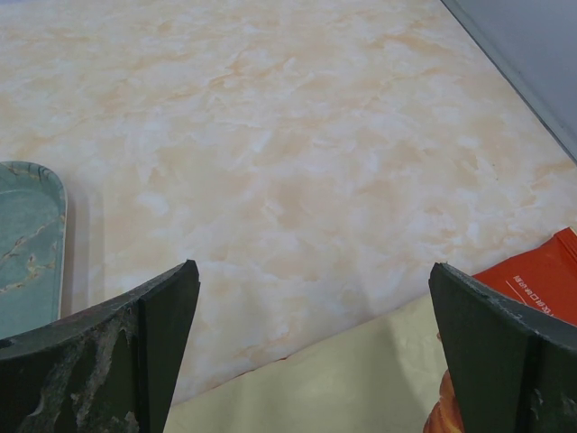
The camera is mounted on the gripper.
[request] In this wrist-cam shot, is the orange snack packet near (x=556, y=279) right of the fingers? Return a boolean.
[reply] True
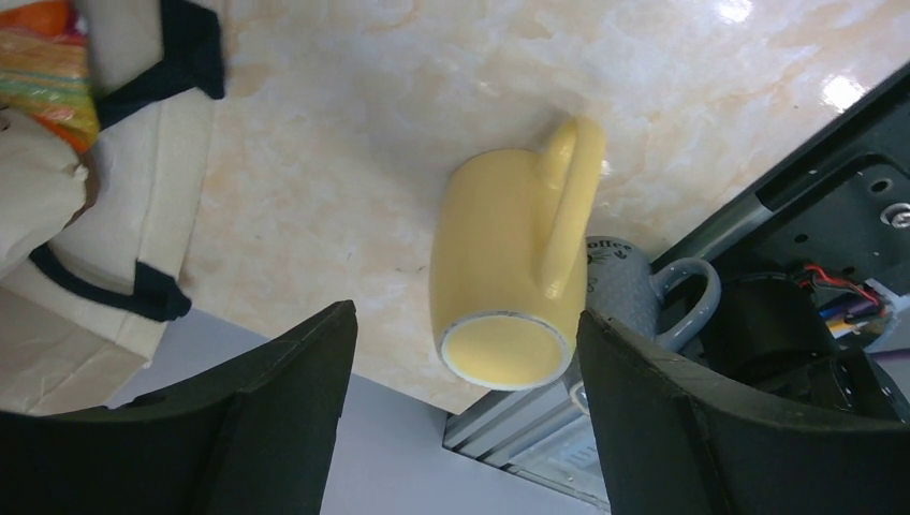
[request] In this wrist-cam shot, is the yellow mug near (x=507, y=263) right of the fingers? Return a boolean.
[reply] True
